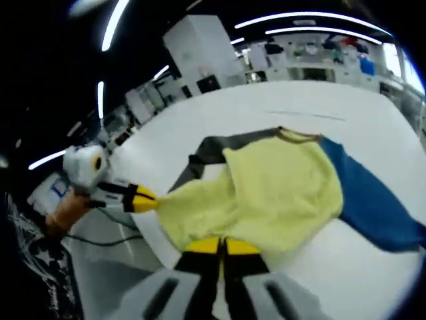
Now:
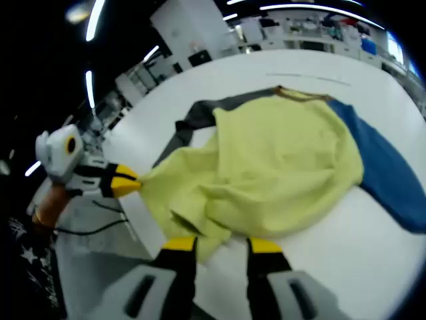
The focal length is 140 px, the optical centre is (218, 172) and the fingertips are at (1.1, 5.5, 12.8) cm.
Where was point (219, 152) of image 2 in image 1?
[229, 188]
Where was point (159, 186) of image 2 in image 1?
[174, 208]
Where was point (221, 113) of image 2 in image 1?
[230, 153]
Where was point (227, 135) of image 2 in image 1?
[236, 175]
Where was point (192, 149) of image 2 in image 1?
[204, 182]
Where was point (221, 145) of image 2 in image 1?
[230, 183]
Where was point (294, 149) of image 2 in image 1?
[287, 189]
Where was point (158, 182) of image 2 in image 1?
[173, 205]
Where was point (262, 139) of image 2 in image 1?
[263, 180]
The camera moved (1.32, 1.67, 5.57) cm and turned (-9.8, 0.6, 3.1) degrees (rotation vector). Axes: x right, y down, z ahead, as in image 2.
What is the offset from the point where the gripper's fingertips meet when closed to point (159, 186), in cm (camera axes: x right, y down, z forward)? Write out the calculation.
Match in image 1: (174, 208)
Lens distortion: too large to triangulate
Depth by eye ≈ 20.5 cm
Right of the camera ≈ -9.3 cm
Down from the camera ≈ 2.1 cm
Offset = (right, down, depth) - fingertips = (-9.3, 2.1, 20.5) - (1.1, 5.5, 12.8) = (-10.4, -3.4, 7.7) cm
Would the fingertips close on that exact spot? no
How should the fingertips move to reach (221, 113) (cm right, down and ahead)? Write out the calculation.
Match in image 1: (230, 153)
Lens distortion: too large to triangulate
Depth by eye ≈ 27.7 cm
Right of the camera ≈ 0.6 cm
Down from the camera ≈ -12.6 cm
Offset = (right, down, depth) - fingertips = (0.6, -12.6, 27.7) - (1.1, 5.5, 12.8) = (-0.5, -18.1, 14.9) cm
Would the fingertips close on that exact spot? no
